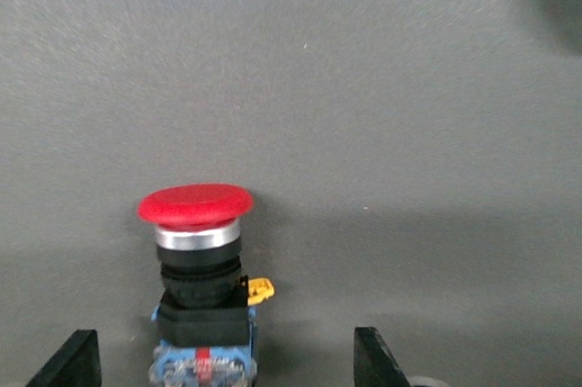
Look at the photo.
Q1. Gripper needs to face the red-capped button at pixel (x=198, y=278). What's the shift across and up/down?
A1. left 0.8 cm, then up 3.6 cm

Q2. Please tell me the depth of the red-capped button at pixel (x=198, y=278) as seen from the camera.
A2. 14.4 cm

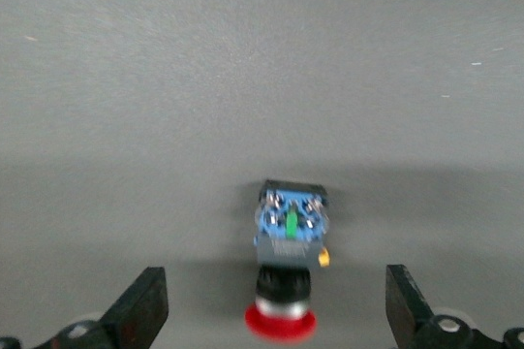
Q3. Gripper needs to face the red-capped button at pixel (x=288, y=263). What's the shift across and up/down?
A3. right 0.4 cm, then up 0.2 cm

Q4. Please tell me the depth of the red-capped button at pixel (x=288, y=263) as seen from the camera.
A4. 18.9 cm

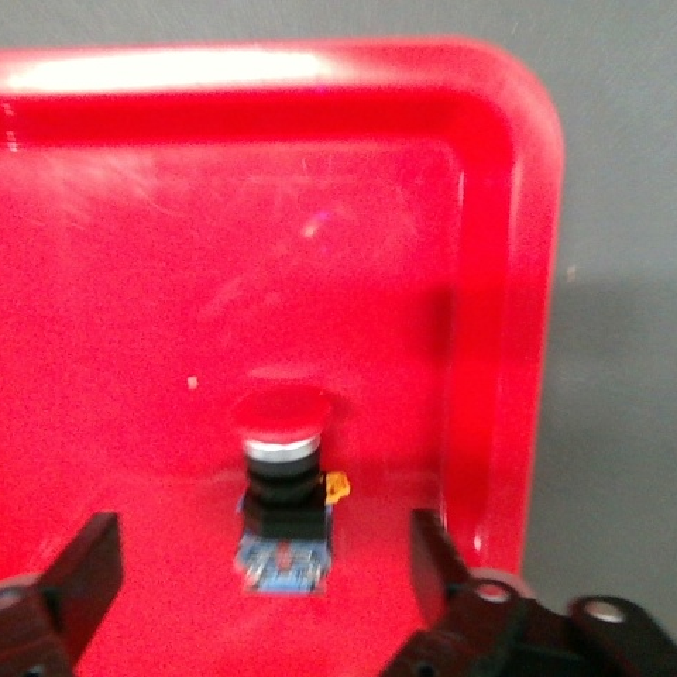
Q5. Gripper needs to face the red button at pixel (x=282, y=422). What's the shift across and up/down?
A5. right 0.3 cm, then up 3.2 cm

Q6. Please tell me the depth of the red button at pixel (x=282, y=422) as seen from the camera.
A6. 19.3 cm

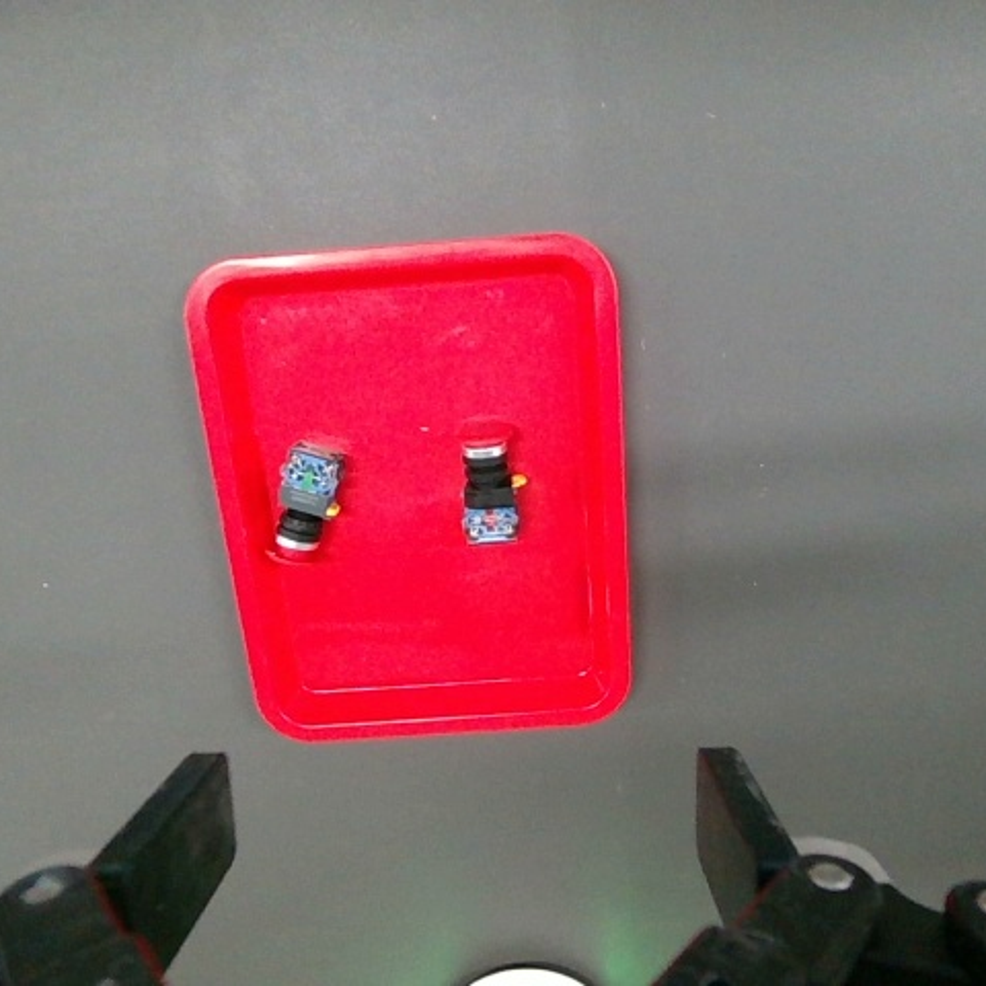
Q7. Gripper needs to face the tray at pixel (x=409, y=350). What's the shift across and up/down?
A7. left 6.0 cm, then up 12.9 cm

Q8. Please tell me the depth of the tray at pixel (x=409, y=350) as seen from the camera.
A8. 51.4 cm

